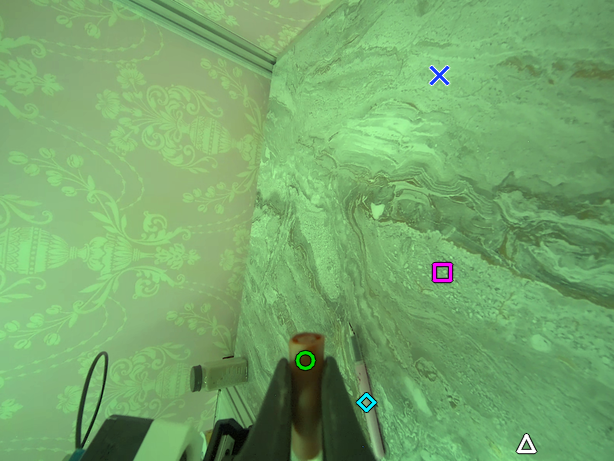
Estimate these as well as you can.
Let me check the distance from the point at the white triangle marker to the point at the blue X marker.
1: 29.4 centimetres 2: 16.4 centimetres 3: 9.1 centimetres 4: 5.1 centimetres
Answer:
1
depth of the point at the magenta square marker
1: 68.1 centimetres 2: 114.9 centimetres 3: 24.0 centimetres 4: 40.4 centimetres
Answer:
3
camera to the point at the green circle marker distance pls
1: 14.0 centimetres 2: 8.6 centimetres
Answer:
2
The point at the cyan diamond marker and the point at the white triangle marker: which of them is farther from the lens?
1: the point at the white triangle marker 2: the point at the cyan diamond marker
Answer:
2
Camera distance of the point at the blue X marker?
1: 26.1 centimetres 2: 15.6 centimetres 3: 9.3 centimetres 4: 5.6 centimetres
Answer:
1
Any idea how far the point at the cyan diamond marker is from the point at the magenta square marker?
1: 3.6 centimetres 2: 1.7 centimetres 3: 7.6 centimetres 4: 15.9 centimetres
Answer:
4
